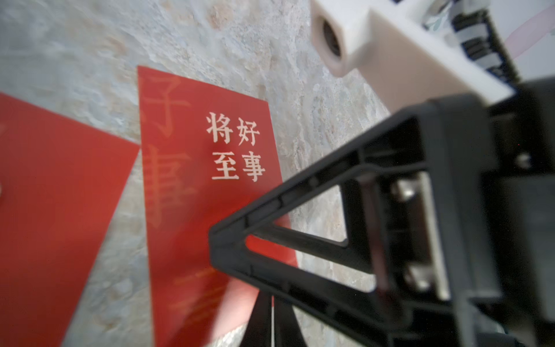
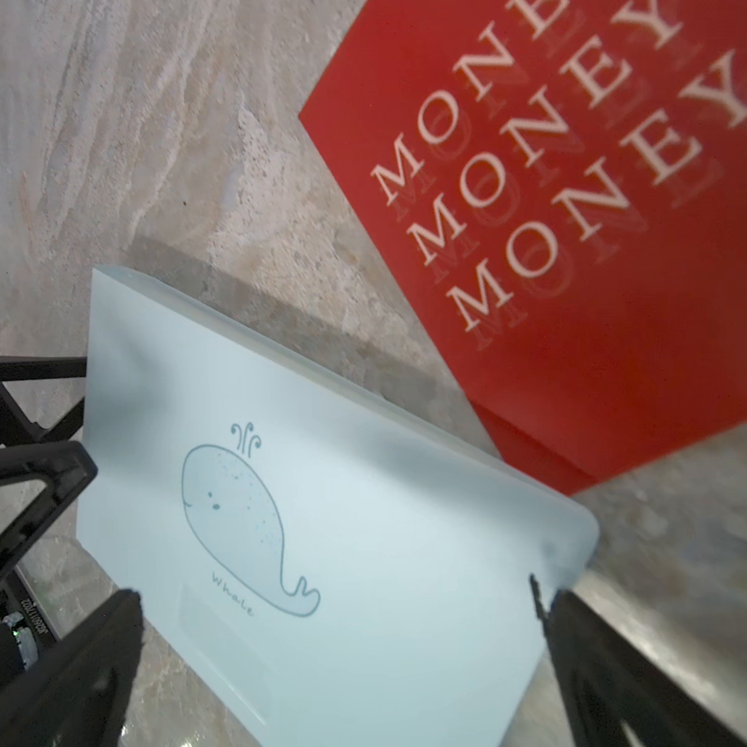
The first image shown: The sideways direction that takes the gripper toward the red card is left.
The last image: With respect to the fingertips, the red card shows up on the right side of the frame.
